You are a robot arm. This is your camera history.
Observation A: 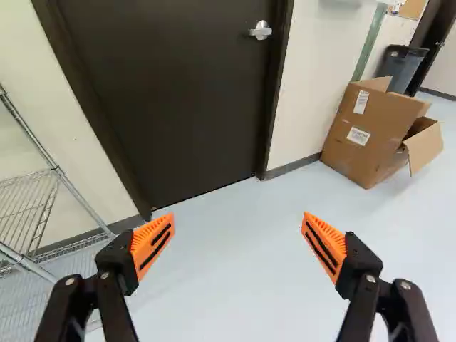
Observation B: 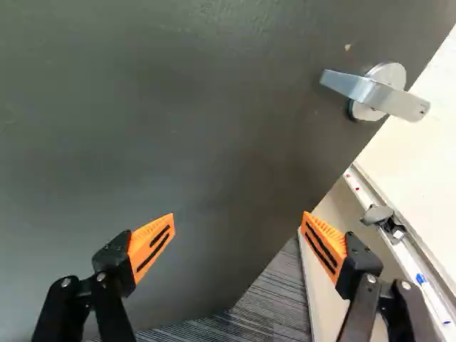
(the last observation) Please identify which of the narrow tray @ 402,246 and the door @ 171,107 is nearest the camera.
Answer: the door
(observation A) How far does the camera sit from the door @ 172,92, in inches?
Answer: approximately 33.5 inches
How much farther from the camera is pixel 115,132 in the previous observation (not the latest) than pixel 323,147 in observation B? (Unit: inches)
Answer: 21.4 inches
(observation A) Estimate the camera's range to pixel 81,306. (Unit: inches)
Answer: approximately 3.9 inches
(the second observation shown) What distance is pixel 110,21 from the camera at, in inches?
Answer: approximately 5.3 inches
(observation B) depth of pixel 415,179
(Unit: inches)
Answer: approximately 23.1 inches
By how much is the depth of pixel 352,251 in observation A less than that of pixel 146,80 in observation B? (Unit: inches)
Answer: 2.1 inches
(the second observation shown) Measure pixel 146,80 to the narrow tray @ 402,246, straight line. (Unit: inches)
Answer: approximately 31.1 inches
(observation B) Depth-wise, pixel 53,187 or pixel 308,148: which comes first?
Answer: pixel 53,187
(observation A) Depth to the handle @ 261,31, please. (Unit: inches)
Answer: approximately 31.1 inches
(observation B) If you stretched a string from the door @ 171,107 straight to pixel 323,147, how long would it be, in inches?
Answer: approximately 9.8 inches
